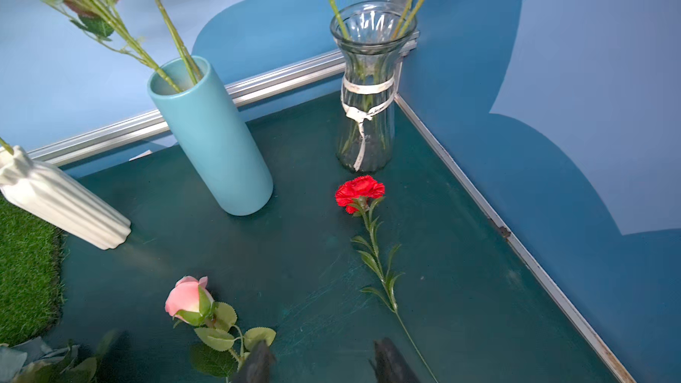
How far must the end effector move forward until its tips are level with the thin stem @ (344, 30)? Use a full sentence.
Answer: Along where the gripper points, the separation between its tips and the thin stem @ (344, 30) is 28.0 centimeters.
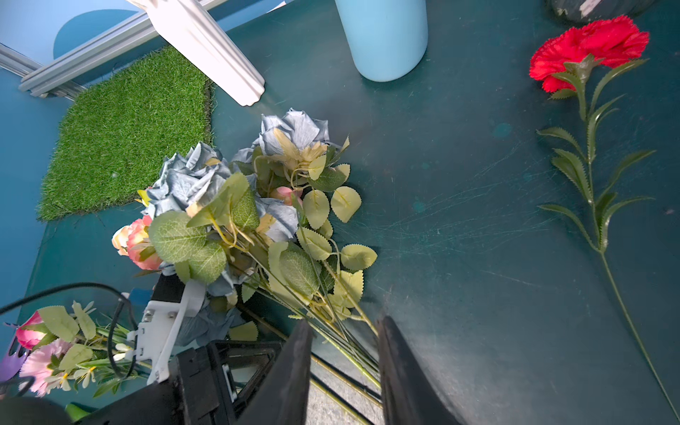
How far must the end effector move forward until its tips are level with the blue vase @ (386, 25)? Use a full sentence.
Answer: Along where the gripper points, the separation between its tips and the blue vase @ (386, 25) is 23.5 centimeters.
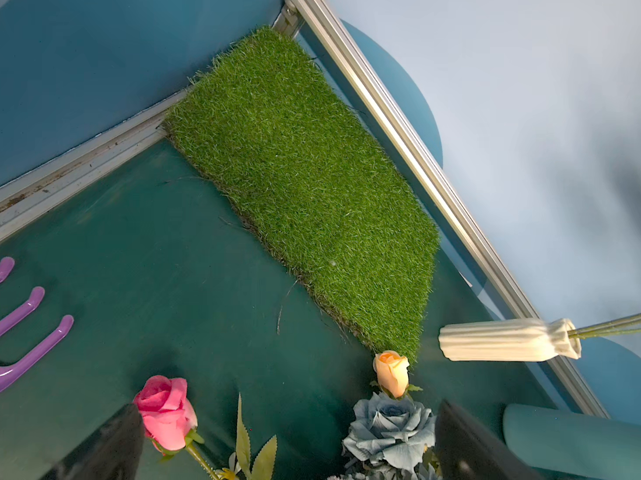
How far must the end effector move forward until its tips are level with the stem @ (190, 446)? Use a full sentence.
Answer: Along where the gripper points, the separation between its tips and the stem @ (190, 446) is 9.1 centimeters.
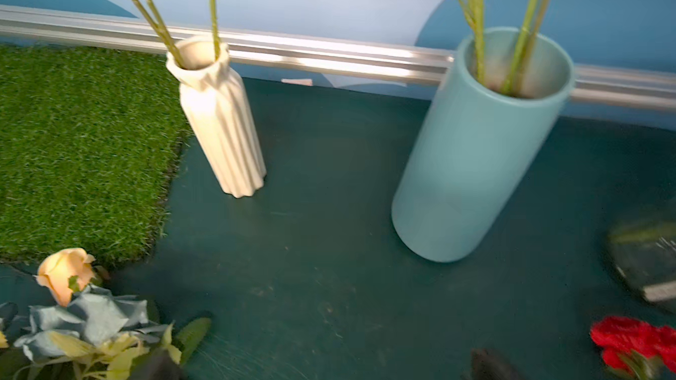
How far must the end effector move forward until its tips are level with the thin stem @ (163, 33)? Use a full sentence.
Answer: Along where the gripper points, the separation between its tips and the thin stem @ (163, 33) is 22.3 centimeters.
